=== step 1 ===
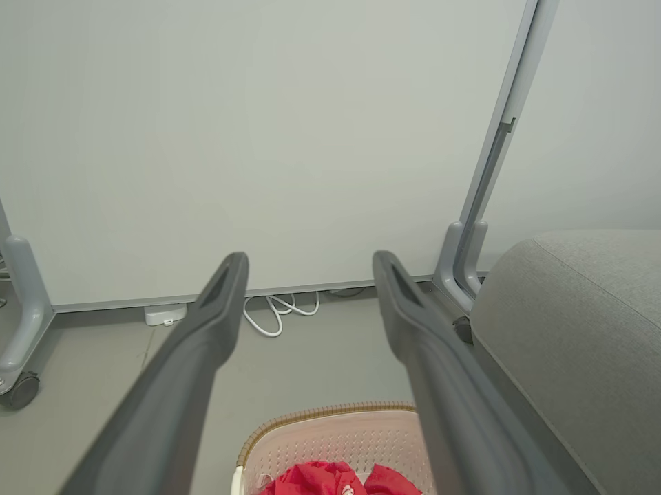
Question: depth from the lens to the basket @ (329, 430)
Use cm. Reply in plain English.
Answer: The depth is 48.3 cm.

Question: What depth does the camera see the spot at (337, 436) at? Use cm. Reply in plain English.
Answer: Close to 49.3 cm.

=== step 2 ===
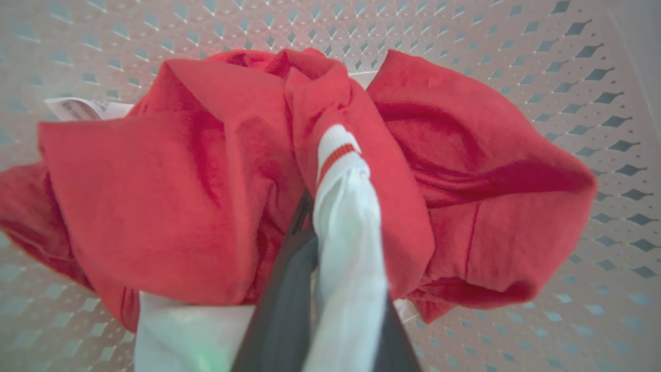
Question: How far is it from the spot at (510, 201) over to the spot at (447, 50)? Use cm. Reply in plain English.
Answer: I get 11.2 cm.

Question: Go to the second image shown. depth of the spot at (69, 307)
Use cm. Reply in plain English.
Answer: The depth is 10.6 cm.

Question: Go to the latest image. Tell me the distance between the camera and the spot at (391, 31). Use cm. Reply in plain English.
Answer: It's 15.3 cm away.

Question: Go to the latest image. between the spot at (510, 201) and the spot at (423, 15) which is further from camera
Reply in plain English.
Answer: It's the spot at (423, 15).

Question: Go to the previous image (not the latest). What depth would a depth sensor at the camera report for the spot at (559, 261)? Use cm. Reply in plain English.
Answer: Depth: 54.9 cm.

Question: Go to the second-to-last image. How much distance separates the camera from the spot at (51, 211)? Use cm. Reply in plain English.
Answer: Looks like 58.9 cm.

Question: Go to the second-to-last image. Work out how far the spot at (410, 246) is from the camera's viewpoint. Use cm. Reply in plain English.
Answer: Approximately 87.2 cm.

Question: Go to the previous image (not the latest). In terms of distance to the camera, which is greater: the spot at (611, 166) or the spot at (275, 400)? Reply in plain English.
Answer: I think the spot at (611, 166).

